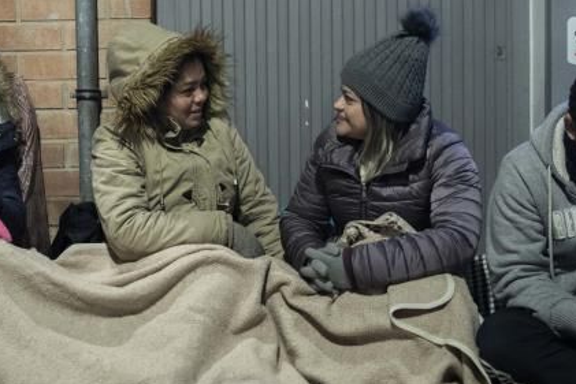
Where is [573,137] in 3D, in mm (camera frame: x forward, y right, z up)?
(3339, 958, 192)

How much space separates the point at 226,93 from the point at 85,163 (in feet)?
2.54

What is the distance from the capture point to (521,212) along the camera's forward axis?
3.39 meters

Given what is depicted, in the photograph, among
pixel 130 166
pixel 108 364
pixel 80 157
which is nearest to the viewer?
pixel 108 364

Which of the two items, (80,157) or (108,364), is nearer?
(108,364)

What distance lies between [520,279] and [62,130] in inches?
85.6

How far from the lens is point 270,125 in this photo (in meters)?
4.53

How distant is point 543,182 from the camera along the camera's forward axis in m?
3.40

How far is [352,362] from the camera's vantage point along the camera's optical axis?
3228mm

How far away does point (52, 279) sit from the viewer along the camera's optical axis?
10.2 feet

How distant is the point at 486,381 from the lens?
3.16 metres

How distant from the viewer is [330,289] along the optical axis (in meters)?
3.32

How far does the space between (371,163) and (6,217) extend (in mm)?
1366

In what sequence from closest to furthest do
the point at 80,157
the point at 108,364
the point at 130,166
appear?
1. the point at 108,364
2. the point at 130,166
3. the point at 80,157

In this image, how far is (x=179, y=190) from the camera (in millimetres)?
3629

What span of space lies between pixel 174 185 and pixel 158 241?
313 mm

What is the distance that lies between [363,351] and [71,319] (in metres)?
0.96

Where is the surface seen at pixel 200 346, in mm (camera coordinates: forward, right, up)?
(3038, -281, -486)

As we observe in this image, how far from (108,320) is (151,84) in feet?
2.99

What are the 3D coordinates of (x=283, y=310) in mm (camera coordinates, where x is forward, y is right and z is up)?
(3257, -19, -397)

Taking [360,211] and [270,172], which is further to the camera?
[270,172]

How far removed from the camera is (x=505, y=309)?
3.37m
